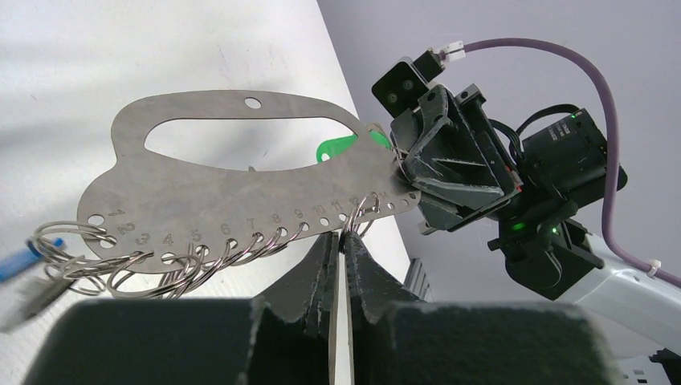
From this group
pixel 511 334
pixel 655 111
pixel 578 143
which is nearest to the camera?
pixel 511 334

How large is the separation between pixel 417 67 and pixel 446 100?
0.069m

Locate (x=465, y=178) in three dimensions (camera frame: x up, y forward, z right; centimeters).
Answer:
(1.1, 23.4, 8.1)

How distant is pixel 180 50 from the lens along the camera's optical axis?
0.994ft

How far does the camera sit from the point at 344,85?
0.591 metres

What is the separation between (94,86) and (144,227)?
0.153 meters

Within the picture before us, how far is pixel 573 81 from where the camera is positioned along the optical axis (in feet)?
1.785

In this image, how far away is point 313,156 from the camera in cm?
45.7

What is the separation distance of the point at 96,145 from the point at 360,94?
0.493 metres

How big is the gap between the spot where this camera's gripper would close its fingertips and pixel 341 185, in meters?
0.054

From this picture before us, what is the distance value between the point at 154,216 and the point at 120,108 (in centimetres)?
14.4

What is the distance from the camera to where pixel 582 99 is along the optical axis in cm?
55.0

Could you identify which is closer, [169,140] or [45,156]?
[45,156]

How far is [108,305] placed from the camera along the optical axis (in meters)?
0.033

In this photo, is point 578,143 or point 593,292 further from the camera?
point 593,292

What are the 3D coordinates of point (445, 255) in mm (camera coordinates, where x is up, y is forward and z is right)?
(-135, 779, 224)

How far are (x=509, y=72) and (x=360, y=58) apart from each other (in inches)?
9.97

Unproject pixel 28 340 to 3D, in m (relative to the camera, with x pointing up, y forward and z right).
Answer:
(-0.075, 0.178, -0.163)

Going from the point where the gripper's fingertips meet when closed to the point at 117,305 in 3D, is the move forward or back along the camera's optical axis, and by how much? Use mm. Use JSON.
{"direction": "back", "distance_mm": 116}

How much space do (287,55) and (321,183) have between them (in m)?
0.322

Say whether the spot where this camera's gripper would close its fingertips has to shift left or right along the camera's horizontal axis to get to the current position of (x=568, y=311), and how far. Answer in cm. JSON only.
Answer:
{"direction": "right", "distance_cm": 2.3}

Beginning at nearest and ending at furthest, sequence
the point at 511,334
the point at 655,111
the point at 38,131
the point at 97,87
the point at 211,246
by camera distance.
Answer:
the point at 511,334 → the point at 211,246 → the point at 38,131 → the point at 97,87 → the point at 655,111

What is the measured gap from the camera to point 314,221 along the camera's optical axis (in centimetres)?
17.7

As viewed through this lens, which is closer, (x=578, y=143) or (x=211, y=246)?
(x=211, y=246)

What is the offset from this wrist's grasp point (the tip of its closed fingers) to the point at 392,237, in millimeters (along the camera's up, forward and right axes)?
(-65, 537, 94)

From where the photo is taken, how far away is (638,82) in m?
0.508

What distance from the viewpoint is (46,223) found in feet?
0.636
